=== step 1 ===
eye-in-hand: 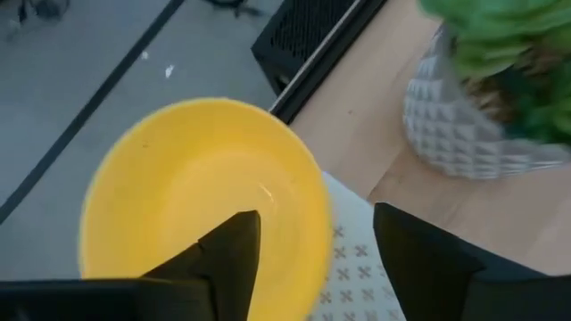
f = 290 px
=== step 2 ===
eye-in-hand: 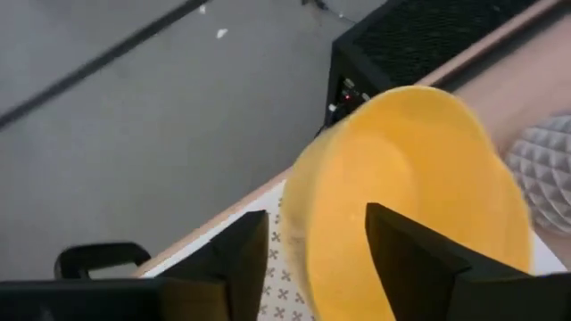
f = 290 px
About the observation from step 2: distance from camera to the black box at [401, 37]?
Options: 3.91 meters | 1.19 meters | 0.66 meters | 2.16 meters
0.66 meters
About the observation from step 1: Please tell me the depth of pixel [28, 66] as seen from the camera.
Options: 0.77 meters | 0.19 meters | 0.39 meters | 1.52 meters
1.52 meters
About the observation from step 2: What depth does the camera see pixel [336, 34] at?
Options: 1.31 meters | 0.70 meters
1.31 meters
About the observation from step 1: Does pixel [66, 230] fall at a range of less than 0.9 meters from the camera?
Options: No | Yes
No
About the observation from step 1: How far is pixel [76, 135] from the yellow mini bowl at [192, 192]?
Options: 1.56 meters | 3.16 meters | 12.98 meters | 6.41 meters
1.56 meters
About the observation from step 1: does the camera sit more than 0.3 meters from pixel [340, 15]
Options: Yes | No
Yes
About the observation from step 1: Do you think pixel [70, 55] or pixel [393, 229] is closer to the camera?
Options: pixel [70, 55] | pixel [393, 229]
pixel [393, 229]
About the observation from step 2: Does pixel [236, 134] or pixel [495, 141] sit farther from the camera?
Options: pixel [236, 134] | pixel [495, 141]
pixel [236, 134]
